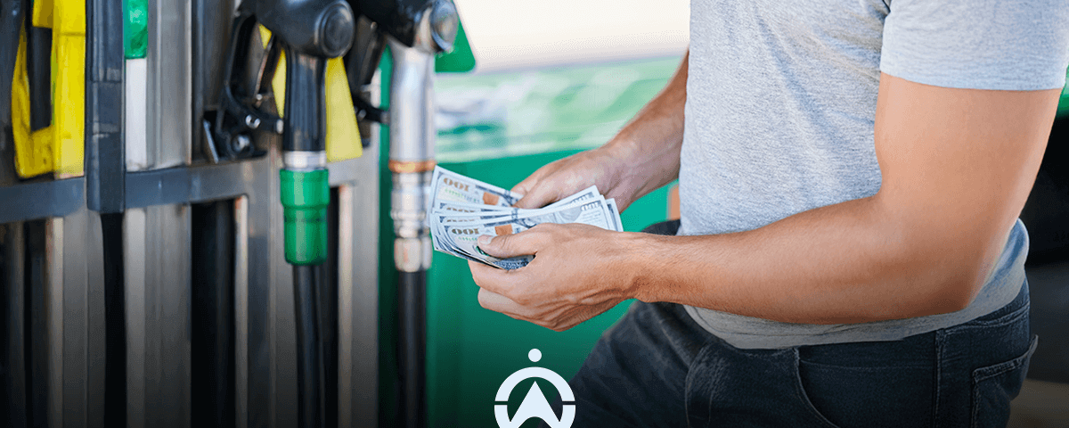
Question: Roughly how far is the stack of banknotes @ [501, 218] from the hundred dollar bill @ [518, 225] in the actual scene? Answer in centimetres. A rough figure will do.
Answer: A straight line from the stack of banknotes @ [501, 218] to the hundred dollar bill @ [518, 225] would be 2 cm long.

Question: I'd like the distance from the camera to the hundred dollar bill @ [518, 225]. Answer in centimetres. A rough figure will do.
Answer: Measured from the camera, the hundred dollar bill @ [518, 225] is 113 cm away.

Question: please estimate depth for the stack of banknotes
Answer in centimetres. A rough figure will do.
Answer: The depth of the stack of banknotes is 113 cm.

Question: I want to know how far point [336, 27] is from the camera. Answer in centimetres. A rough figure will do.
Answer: Point [336, 27] has a depth from the camera of 109 cm.

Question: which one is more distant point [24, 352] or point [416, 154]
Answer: Comparing point [416, 154] and point [24, 352], the more distant object is point [416, 154].

